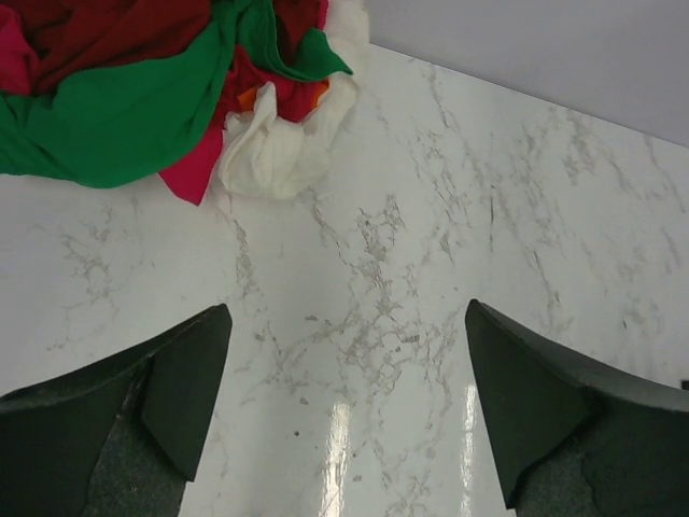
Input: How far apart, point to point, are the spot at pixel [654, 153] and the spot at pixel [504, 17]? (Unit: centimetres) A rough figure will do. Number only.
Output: 40
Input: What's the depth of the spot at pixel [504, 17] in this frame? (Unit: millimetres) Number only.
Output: 534
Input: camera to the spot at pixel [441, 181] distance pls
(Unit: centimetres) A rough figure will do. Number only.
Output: 58
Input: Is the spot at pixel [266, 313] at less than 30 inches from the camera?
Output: yes
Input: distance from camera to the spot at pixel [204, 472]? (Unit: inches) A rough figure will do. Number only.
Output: 17
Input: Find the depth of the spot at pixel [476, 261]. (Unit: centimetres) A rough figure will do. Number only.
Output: 57
